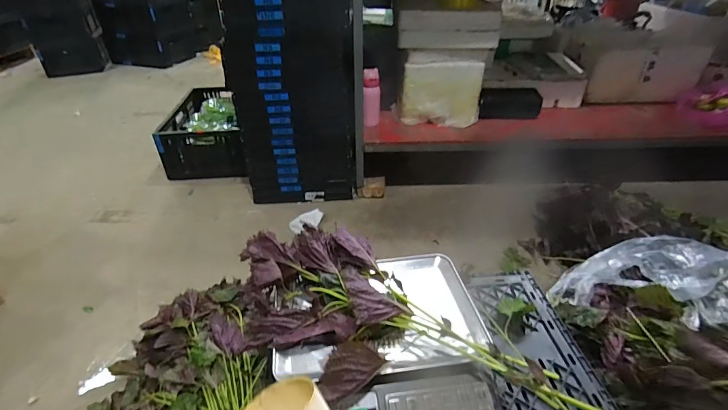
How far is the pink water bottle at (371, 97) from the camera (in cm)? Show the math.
Edges: (371, 67), (371, 127)
Actual size: about 22.9 cm
Apparent size = 127 - 67 = 60 px
Focal length: about 380 px
Distance = focal length * actual size / apparent size = 380 * 22.9 / 60 = 145.0 cm
